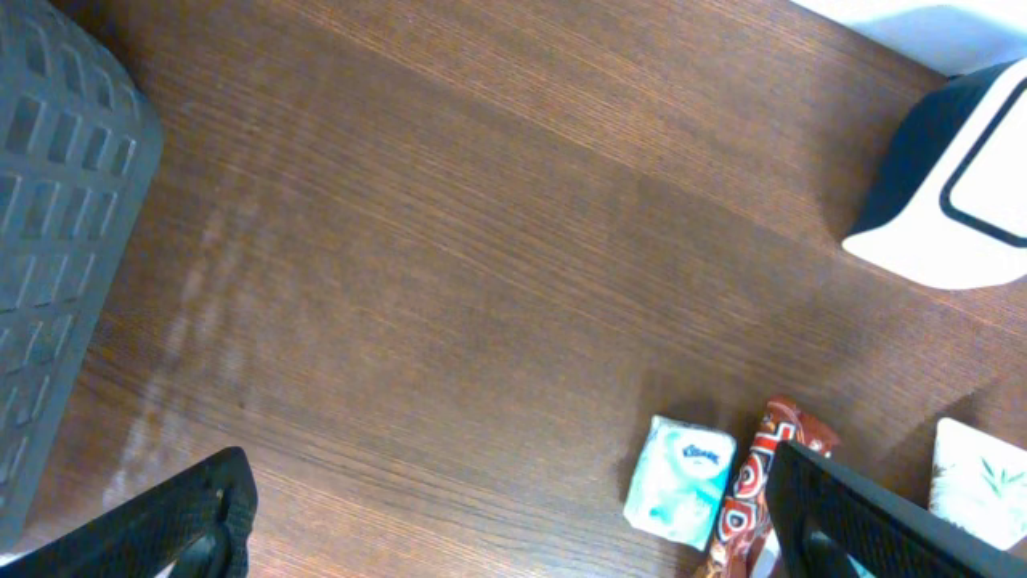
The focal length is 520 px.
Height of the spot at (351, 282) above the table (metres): 0.00
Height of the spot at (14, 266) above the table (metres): 0.10
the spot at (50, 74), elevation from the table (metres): 0.11
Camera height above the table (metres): 0.35
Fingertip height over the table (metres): 0.26
